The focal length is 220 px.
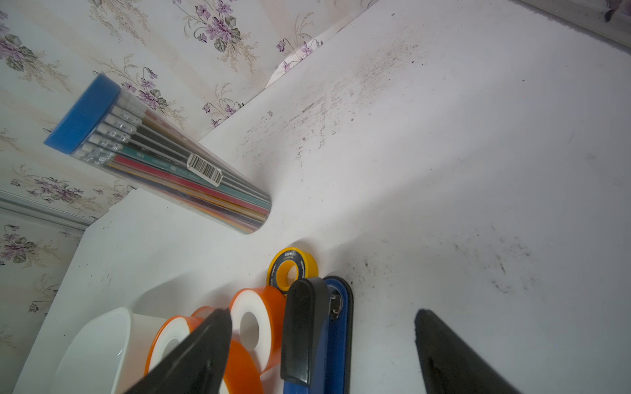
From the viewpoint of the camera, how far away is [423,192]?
0.215m

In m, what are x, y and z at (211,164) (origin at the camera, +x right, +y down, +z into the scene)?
(-0.116, -0.032, 0.242)

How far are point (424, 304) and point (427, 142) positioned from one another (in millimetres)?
149

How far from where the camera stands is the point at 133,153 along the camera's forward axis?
0.190 metres

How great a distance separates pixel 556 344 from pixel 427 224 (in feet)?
0.331

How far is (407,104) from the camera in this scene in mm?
272

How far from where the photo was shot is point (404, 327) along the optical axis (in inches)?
6.95

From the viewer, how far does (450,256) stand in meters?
0.181

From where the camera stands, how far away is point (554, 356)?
0.436 feet

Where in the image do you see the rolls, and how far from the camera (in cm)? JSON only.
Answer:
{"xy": [259, 306], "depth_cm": 20.7}

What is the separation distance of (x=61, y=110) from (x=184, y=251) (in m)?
0.450

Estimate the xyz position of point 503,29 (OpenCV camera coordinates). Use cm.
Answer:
(21.0, -17.5, 24.9)

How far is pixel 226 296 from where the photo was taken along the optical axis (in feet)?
0.936

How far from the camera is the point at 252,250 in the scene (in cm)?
29.8

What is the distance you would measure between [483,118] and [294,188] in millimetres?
223

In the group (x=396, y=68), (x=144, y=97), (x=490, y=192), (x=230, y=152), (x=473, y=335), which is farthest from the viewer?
(x=144, y=97)

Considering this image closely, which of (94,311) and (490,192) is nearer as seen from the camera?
(490,192)

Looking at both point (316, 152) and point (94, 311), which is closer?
point (316, 152)
